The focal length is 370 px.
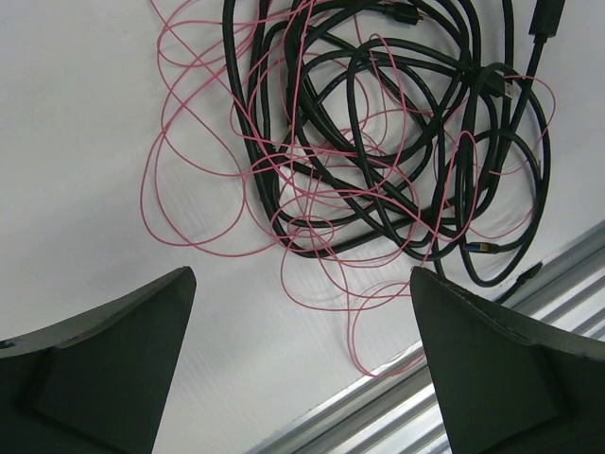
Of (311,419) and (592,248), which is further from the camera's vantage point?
(592,248)

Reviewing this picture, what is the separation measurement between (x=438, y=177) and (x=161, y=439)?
283mm

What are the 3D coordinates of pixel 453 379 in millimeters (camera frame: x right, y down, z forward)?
(43, 43, 107)

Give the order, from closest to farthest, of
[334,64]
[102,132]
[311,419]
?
[102,132]
[334,64]
[311,419]

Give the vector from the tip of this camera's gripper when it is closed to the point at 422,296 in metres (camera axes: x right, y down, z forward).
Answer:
(0.045, 0.006, -0.013)

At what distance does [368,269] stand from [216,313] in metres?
0.12

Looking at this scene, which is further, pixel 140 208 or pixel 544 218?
pixel 544 218

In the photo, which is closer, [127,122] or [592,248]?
[127,122]

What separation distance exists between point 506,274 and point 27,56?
0.39 meters

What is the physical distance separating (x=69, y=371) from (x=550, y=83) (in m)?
0.40

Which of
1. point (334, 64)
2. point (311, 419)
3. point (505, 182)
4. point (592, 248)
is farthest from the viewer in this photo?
point (592, 248)

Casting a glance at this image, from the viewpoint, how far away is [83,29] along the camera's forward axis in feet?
0.77

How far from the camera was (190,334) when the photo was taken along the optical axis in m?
0.27

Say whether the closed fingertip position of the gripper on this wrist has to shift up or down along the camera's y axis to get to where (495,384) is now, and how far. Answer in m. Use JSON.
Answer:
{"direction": "down", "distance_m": 0.017}

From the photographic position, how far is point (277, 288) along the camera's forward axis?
11.01 inches

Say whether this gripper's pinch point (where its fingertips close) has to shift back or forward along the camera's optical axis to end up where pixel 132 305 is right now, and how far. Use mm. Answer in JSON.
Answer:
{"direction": "back", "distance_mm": 47}

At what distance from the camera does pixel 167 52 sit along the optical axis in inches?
9.75

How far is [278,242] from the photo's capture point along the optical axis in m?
0.27

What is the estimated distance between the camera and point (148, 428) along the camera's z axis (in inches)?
4.26

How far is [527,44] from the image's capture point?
0.32 meters

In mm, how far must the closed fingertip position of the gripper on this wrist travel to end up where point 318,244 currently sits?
133

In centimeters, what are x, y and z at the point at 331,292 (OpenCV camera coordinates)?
(2.1, 4.7, 29.1)

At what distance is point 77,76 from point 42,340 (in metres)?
0.22

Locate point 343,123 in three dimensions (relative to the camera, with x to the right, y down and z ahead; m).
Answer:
(0.030, -0.083, 0.282)

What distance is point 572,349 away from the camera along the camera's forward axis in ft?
0.22

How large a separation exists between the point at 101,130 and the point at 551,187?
371 millimetres

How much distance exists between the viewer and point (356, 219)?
0.946ft
